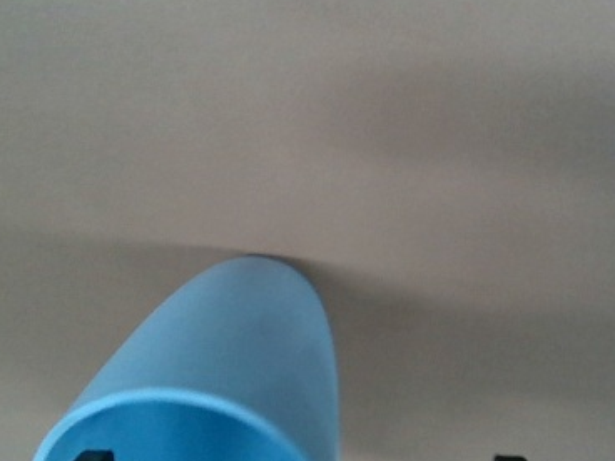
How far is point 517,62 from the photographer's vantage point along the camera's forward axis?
0.212m

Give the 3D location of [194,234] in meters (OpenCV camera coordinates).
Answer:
(-0.042, 0.002, 0.247)

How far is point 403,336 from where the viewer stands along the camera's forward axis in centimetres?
25.5

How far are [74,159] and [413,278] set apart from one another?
5.22 inches

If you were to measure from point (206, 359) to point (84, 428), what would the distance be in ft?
0.145

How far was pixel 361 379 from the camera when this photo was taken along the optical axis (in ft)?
0.868

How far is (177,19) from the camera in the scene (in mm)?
218

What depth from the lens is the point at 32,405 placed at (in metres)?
0.286

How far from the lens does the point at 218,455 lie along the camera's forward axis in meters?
0.230

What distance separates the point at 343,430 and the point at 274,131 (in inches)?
5.19

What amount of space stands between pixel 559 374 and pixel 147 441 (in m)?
0.159

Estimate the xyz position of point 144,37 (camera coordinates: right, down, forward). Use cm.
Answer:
(-5.5, -6.5, 22.2)

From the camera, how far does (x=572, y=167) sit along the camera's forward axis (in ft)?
0.731

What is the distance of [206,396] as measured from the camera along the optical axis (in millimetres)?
150

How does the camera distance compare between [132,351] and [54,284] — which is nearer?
[132,351]

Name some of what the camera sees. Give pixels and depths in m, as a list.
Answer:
- cup [216, 401]: 0.149 m

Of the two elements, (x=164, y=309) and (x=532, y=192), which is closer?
(x=164, y=309)

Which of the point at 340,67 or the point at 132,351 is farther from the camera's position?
the point at 340,67
